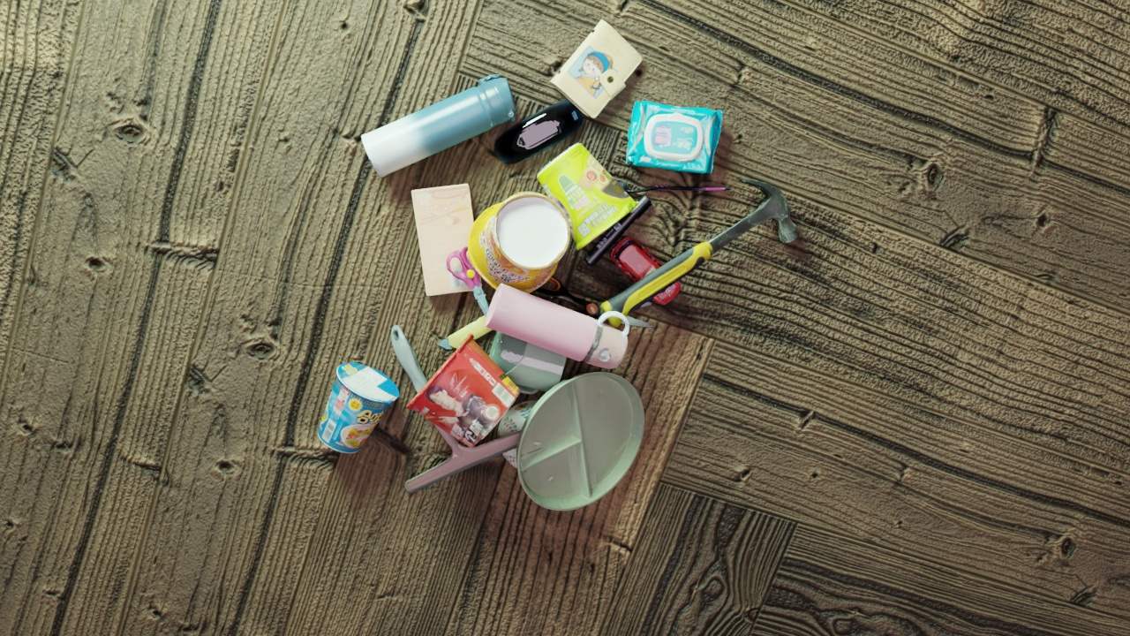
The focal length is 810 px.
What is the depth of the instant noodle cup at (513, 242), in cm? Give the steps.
Edges: (467, 239), (571, 239)
Physical size across the line of sight ≈ 14.6 cm
Apparent size = 571 − 467 = 104 px
Distance = focal length × physical size ÷ apparent size = 810 × 14.6 ÷ 104 = 113.7 cm
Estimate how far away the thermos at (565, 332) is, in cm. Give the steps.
Edges: (489, 304), (625, 355)
Physical size across the line of sight ≈ 20.3 cm
Apparent size = √((625 − 489)² + (355 − 304)²) = 145 px
Distance = focal length × physical size ÷ apparent size = 810 × 20.3 ÷ 145 = 113.4 cm
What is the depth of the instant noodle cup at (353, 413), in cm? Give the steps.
Edges: (379, 371), (325, 445)
Physical size across the line of sight ≈ 13.7 cm
Apparent size = √((379 − 325)² + (445 − 371)²) = 92 px
Distance = focal length × physical size ÷ apparent size = 810 × 13.7 ÷ 92 = 120.6 cm
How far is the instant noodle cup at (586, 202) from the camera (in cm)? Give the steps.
Edges: (556, 156), (611, 227)
Physical size across the line of sight ≈ 12.8 cm
Apparent size = √((611 − 556)² + (227 − 156)²) = 90 px
Distance = focal length × physical size ÷ apparent size = 810 × 12.8 ÷ 90 = 115.2 cm
